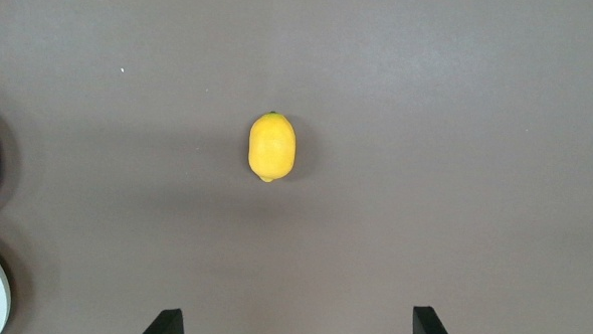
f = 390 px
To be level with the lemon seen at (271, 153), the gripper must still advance 34 centimetres.
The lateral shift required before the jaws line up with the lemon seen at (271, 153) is 5 centimetres to the left.
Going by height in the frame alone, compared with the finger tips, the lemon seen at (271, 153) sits higher.
